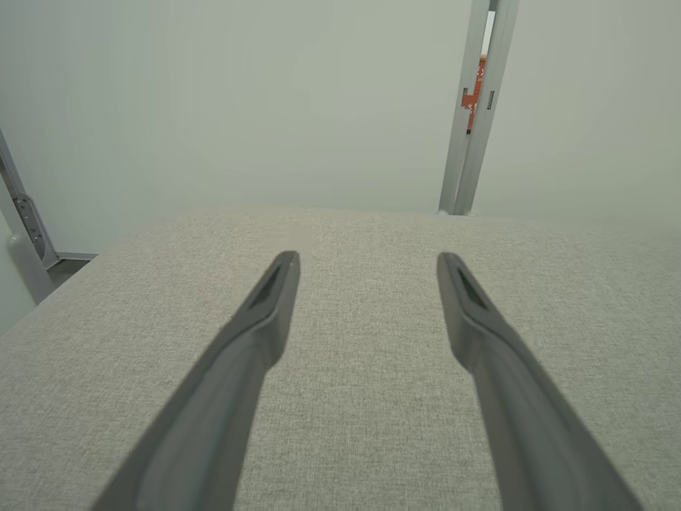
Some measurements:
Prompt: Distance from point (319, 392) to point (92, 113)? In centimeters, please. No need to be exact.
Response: 82

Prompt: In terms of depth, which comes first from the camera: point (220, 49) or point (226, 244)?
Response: point (226, 244)

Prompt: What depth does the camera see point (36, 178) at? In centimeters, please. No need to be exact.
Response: 82

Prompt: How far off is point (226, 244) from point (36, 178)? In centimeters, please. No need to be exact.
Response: 76

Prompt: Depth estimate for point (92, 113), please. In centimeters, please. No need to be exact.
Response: 73

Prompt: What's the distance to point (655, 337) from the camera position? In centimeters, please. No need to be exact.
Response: 26

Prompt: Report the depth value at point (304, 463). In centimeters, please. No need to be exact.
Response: 19

